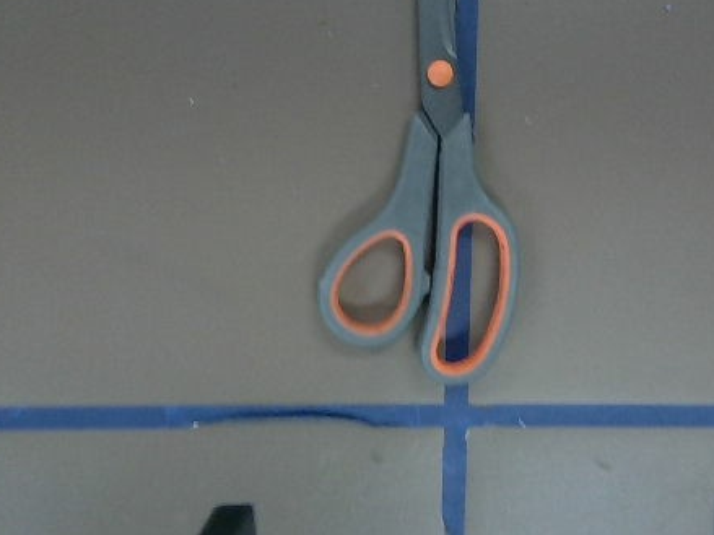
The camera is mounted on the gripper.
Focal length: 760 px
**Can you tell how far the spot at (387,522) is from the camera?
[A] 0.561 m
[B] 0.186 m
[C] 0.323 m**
C

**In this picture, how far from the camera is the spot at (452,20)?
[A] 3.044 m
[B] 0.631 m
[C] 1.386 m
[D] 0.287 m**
D

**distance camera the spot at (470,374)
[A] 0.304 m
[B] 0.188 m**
A

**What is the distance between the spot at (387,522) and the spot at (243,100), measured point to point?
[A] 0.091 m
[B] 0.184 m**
B

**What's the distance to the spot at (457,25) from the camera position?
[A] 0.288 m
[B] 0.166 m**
A

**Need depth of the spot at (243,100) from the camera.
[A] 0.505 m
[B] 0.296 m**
B

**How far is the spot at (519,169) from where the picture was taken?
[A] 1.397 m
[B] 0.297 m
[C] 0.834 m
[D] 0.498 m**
B

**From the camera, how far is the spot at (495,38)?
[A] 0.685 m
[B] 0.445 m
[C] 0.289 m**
C

